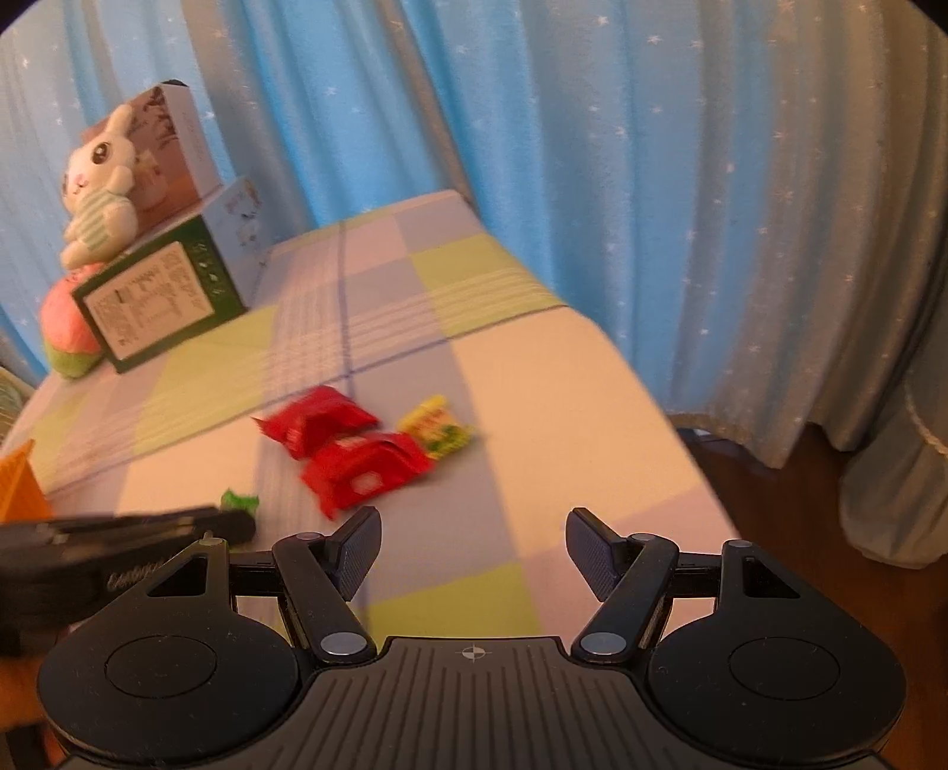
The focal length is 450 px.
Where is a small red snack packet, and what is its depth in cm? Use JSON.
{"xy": [354, 469], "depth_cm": 22.1}
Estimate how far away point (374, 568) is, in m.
0.20
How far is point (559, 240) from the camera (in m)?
0.74
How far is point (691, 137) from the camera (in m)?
0.56
